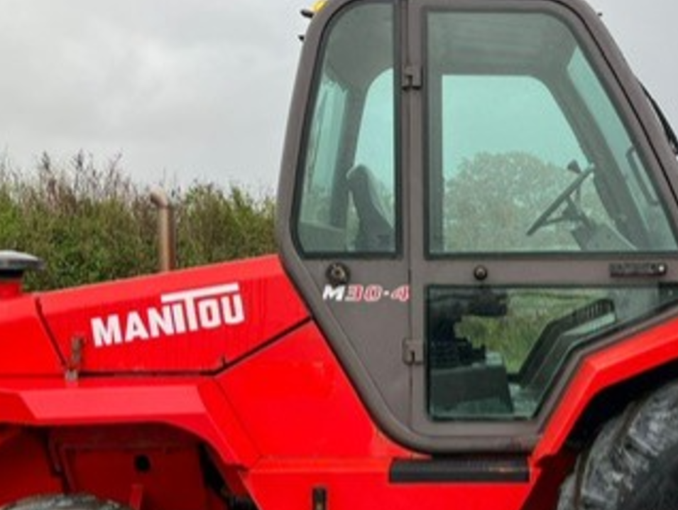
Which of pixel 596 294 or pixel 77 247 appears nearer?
pixel 596 294

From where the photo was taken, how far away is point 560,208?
11.0 feet

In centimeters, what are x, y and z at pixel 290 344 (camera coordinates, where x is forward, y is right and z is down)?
(350, -16, 29)

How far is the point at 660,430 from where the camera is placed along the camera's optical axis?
10.2 feet

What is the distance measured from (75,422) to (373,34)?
1600 mm

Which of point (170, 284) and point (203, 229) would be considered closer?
point (170, 284)

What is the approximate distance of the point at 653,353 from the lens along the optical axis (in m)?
3.19

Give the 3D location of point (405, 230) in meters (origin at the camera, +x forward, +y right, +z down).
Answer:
(3.38, 0.21, -0.08)

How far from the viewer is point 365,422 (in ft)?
11.3

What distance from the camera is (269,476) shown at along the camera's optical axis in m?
3.44

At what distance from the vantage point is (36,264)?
13.5 feet

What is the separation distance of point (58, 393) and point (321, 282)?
961 millimetres

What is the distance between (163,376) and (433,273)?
0.99 m

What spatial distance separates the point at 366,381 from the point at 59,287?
749cm

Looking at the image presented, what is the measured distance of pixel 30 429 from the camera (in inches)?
151

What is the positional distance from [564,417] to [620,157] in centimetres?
86

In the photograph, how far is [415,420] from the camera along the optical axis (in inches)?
134

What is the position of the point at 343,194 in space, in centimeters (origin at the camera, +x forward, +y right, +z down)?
(349, 2, -20)

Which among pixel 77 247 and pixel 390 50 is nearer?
pixel 390 50

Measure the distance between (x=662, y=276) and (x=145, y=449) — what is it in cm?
191

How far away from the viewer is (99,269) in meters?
10.3
